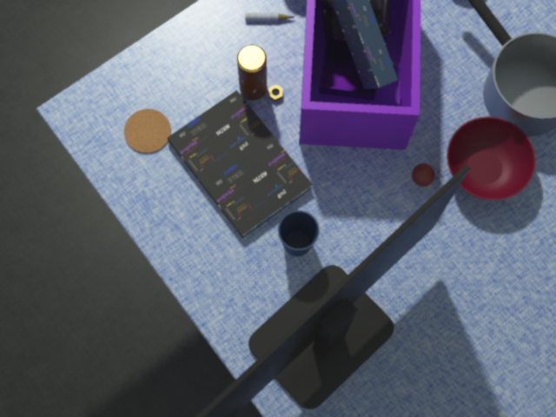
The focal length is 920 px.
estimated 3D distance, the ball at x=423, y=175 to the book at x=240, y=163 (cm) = 33
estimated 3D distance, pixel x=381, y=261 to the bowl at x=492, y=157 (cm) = 47
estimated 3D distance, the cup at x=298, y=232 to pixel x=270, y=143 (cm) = 17
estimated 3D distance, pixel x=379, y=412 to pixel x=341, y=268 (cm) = 26
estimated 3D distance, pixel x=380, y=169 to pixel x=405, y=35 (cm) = 25
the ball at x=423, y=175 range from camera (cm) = 165
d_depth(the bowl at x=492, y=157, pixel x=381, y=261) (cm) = 36
